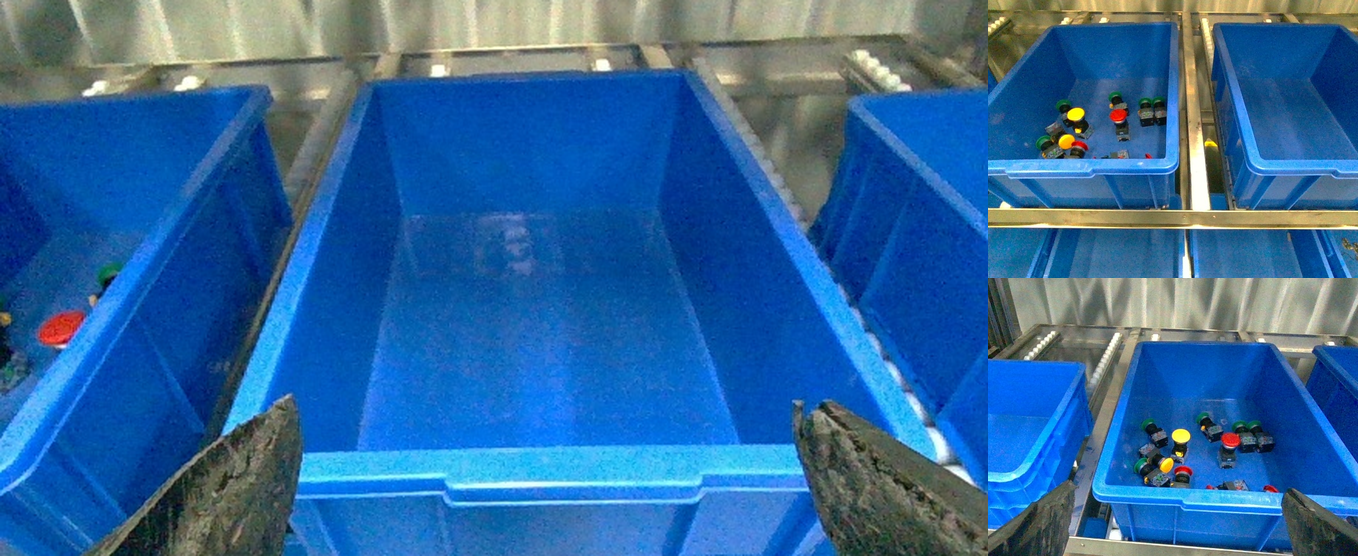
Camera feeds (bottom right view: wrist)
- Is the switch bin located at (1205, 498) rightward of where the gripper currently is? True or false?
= True
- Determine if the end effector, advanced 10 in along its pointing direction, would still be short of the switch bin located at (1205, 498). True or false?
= False
